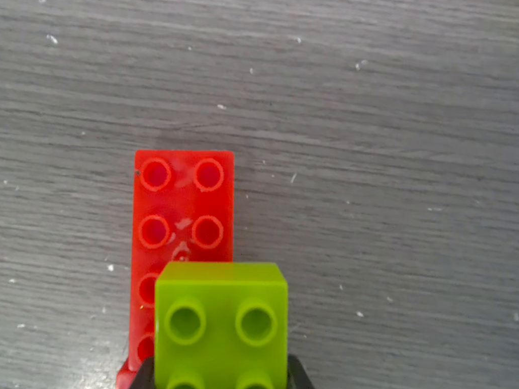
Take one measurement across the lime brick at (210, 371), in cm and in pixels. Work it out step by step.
Physical size ≈ 2.7 cm
Edges: (154, 371), (286, 371)
Size in the image = 286 − 154 = 132 px
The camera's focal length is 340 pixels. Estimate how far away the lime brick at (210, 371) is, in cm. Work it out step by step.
Distance from the camera = focal length × physical size / size in the image = 340 × 2.7 / 132 = 7.0 cm
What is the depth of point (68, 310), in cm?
12.1
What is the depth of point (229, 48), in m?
0.127
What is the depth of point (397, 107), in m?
0.124
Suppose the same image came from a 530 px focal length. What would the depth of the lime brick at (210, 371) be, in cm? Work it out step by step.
Distance from the camera = focal length × physical size / size in the image = 530 × 2.7 / 132 = 10.8 cm
